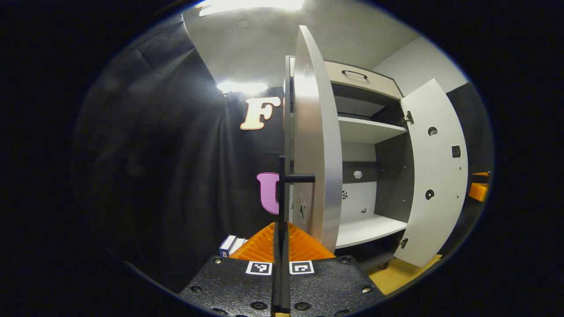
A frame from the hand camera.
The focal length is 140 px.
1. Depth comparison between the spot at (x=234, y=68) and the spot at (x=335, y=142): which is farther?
The spot at (x=234, y=68).
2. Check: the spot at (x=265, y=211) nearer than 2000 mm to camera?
Yes.
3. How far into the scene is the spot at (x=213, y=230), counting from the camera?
651 mm.
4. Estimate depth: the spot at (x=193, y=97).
541 mm.
